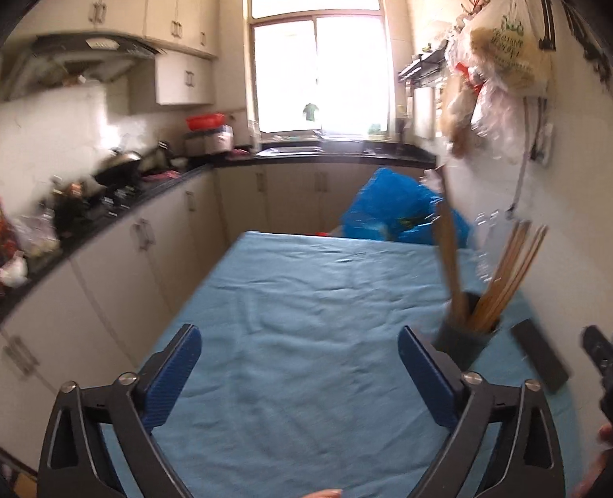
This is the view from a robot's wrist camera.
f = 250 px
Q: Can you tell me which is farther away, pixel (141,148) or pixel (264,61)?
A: pixel (264,61)
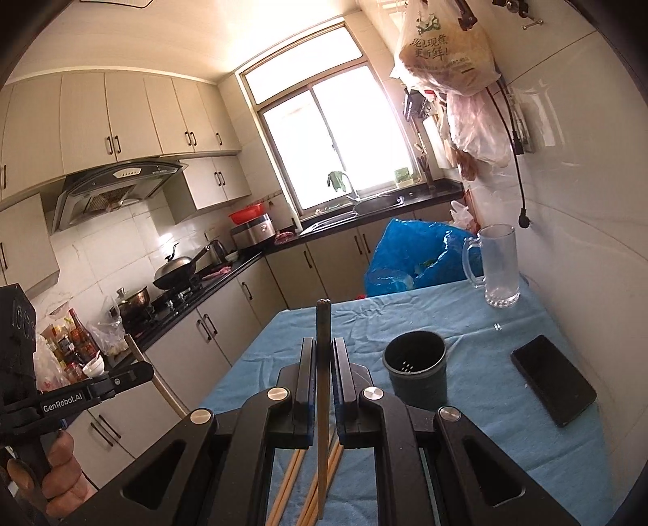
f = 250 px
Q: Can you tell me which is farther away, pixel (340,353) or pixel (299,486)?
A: pixel (299,486)
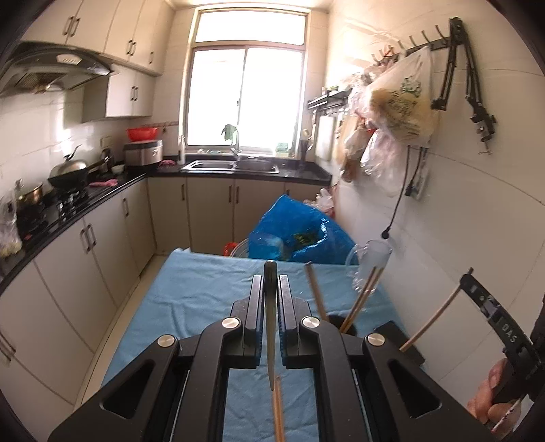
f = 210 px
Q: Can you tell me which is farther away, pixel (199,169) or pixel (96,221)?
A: pixel (199,169)
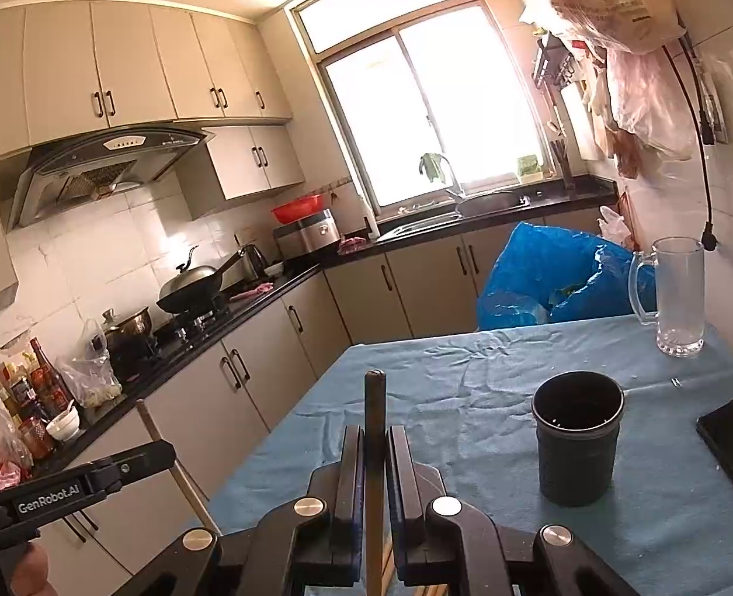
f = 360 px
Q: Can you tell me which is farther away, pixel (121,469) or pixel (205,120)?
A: pixel (205,120)
